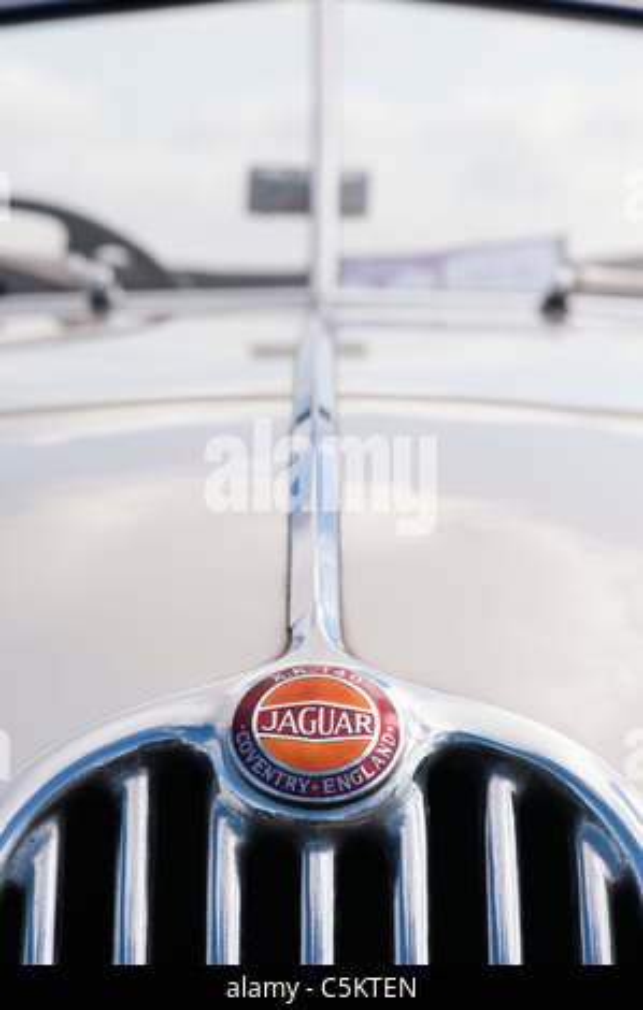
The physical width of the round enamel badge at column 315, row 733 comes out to sixty millimetres.
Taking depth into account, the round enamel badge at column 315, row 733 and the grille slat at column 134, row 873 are eighty-two millimetres apart.
